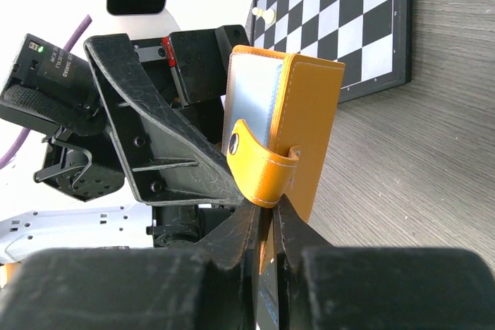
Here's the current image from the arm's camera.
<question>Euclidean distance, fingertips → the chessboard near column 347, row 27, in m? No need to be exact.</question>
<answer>Approx. 0.25 metres.</answer>
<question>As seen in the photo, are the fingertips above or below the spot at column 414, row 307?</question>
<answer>Above.</answer>
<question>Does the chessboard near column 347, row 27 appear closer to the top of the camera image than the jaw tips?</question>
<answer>Yes.</answer>
